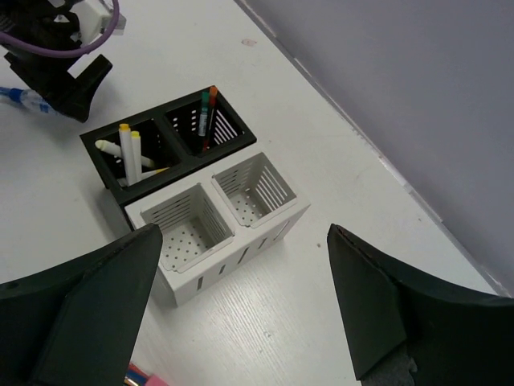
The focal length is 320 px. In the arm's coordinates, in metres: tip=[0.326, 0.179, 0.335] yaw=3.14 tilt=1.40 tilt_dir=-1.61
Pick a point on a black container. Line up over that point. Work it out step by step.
Black container: at (166, 126)
Spot straight below the gripper: (206, 322)
Offset right in the image ≈ -0.074 m
Offset up in the image ≈ 0.212 m
Image right, in the arm's axes = (cos(yaw), sin(yaw)) = (cos(3.14), sin(3.14)) = (-1.000, 0.002)
Image up, in the arm's axes = (-sin(yaw), cos(yaw)) = (-0.002, -1.000)
Move = offset right × image right + offset up × image up = -0.074 × (-1.000, 0.002) + 0.212 × (-0.002, -1.000) = (0.074, -0.212) m
Goal = tip + move = (0.326, 0.179) + (0.074, -0.212) = (0.400, -0.033) m
Distance to move = √(0.074² + (-0.212)²) = 0.225 m
Lined up to begin with (within 0.02 m)? 0.225 ≥ 0.02, so no
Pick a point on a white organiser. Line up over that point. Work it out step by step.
White organiser: at (230, 209)
Spot straight below the gripper: (206, 322)
Offset right in the image ≈ 0.012 m
Offset up in the image ≈ 0.105 m
Image right, in the arm's axes = (cos(yaw), sin(yaw)) = (cos(3.14), sin(3.14)) = (-1.000, 0.002)
Image up, in the arm's axes = (-sin(yaw), cos(yaw)) = (-0.002, -1.000)
Move = offset right × image right + offset up × image up = 0.012 × (-1.000, 0.002) + 0.105 × (-0.002, -1.000) = (-0.012, -0.105) m
Goal = tip + move = (0.326, 0.179) + (-0.012, -0.105) = (0.314, 0.074) m
Distance to move = √((-0.012)² + (-0.105)²) = 0.106 m
Lined up to begin with (within 0.02 m)? 0.106 ≥ 0.02, so no
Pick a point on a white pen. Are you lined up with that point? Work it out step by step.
White pen: at (106, 146)
Spot straight below the gripper: (206, 322)
Offset right in the image ≈ -0.139 m
Offset up in the image ≈ 0.176 m
Image right, in the arm's axes = (cos(yaw), sin(yaw)) = (cos(3.14), sin(3.14)) = (-1.000, 0.002)
Image up, in the arm's axes = (-sin(yaw), cos(yaw)) = (-0.002, -1.000)
Move = offset right × image right + offset up × image up = -0.139 × (-1.000, 0.002) + 0.176 × (-0.002, -1.000) = (0.139, -0.176) m
Goal = tip + move = (0.326, 0.179) + (0.139, -0.176) = (0.465, 0.003) m
Distance to move = √(0.139² + (-0.176)²) = 0.224 m
Lined up (within 0.02 m)? 0.224 ≥ 0.02, so no
